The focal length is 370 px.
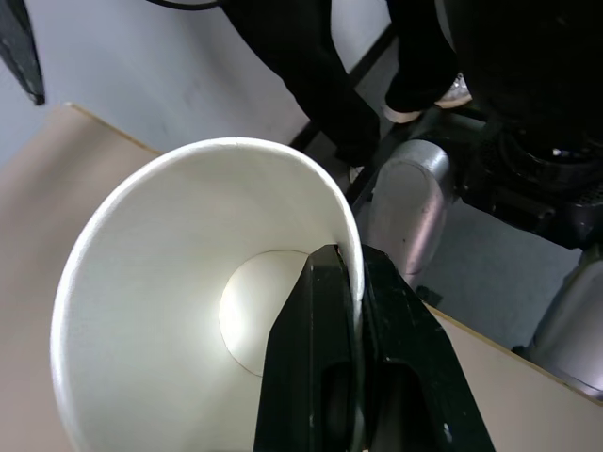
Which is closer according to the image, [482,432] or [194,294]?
[482,432]

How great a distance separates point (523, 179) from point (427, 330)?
1.371 feet

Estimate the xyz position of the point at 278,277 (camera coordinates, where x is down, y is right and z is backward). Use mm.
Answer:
(18, -8, -134)

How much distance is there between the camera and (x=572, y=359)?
0.362m

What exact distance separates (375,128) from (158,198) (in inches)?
38.04

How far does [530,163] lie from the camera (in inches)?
15.14

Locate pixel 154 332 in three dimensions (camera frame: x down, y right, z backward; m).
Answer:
(0.030, -0.042, -0.106)

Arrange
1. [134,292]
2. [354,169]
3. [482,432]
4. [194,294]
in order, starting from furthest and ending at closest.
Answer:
1. [354,169]
2. [194,294]
3. [134,292]
4. [482,432]

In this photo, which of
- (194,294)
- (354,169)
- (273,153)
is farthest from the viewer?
(354,169)

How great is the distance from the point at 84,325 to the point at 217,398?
0.050 metres

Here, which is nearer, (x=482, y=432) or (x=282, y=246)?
(x=482, y=432)

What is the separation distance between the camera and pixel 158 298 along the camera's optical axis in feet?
0.358

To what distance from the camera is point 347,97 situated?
87.9cm

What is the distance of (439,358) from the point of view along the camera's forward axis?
6.1 cm

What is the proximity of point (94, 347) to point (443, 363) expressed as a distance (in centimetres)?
7.5

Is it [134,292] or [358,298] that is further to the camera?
[134,292]

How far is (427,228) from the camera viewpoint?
417 mm

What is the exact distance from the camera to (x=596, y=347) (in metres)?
0.345

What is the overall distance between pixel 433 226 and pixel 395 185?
6.4 cm

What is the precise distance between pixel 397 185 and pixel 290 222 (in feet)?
1.083

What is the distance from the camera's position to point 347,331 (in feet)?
0.209

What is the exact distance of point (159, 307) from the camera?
110 mm

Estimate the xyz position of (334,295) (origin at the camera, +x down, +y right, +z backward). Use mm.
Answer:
(13, 6, -70)
